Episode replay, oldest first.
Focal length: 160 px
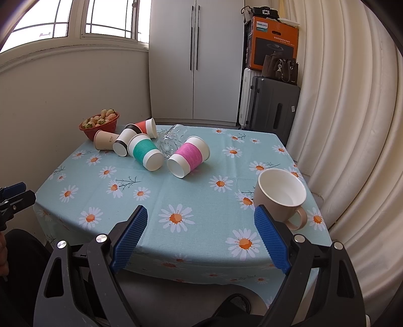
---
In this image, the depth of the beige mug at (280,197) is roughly 293 millimeters.
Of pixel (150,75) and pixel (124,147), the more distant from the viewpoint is pixel (150,75).
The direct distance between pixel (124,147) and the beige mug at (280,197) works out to 428 millimeters.
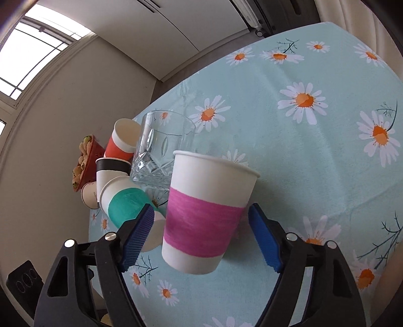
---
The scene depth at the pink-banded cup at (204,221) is 98 millimeters.
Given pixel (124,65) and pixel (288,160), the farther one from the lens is pixel (124,65).
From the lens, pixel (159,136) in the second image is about 160 millimeters away.
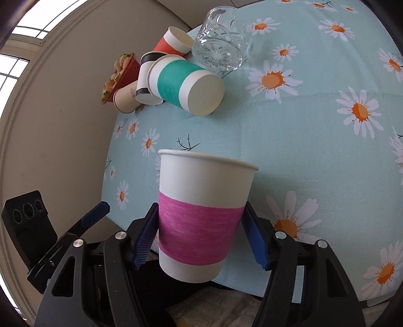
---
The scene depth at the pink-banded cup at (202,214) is 83 millimeters.
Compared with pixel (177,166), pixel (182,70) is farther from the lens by 67 millimeters.
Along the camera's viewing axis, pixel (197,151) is 190 millimeters out.
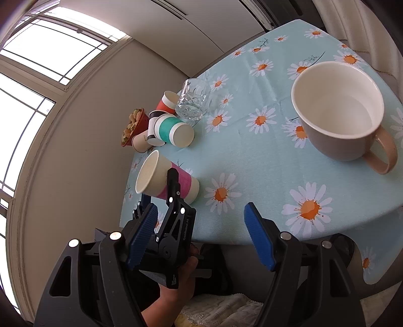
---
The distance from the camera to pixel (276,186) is 174 millimeters.
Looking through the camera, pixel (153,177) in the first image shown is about 369 millimeters away.
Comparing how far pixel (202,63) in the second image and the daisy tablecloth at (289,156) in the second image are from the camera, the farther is pixel (202,63) in the second image.
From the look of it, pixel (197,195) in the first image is 327 millimeters from the camera.
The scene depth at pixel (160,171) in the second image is 154 millimeters.
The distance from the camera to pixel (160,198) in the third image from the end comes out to 215 millimeters.
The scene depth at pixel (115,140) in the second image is 248 millimeters.
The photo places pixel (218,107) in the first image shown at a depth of 1634 millimeters.
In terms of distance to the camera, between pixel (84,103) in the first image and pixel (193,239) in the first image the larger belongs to pixel (84,103) in the first image.
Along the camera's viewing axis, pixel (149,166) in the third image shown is 251 millimeters out.
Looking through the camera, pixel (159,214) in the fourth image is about 340 millimeters away.
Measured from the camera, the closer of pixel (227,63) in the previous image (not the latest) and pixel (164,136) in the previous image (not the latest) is pixel (227,63) in the previous image (not the latest).
